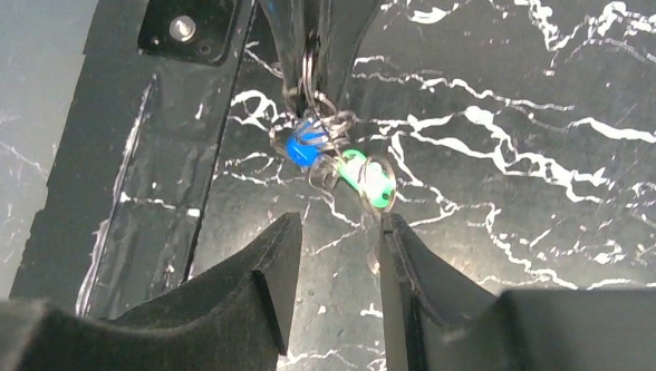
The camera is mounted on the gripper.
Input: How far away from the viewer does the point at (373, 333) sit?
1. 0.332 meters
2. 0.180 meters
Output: 1. 0.332 meters
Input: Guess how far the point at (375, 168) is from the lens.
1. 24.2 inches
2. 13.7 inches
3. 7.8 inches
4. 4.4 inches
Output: 2. 13.7 inches
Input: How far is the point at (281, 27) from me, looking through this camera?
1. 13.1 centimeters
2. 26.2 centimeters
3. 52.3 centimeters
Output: 1. 13.1 centimeters
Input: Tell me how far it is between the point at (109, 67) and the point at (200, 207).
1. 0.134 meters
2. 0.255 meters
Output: 1. 0.134 meters
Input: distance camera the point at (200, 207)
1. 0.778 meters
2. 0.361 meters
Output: 2. 0.361 meters
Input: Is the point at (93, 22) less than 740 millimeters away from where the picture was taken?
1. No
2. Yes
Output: 2. Yes
